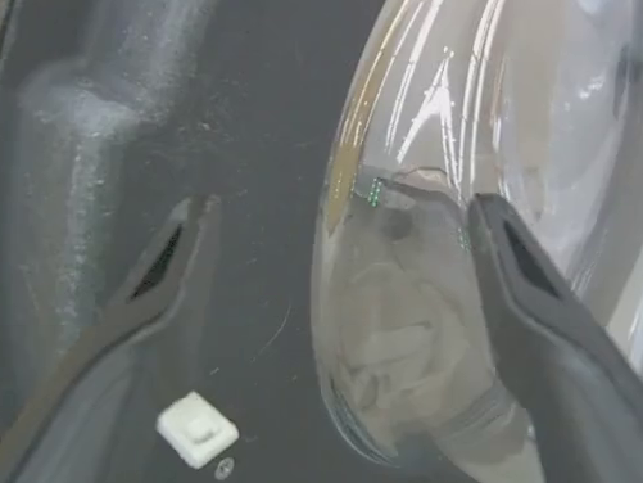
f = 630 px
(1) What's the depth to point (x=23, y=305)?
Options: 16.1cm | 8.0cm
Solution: 16.1cm
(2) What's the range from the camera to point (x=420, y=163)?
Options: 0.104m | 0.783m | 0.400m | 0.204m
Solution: 0.204m
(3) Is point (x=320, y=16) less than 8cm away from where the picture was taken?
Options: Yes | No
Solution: No
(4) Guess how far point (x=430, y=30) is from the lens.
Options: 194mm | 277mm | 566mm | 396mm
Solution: 194mm
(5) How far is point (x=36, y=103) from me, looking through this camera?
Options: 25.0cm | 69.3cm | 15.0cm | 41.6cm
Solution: 15.0cm
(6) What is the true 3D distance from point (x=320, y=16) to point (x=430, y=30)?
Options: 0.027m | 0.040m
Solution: 0.040m
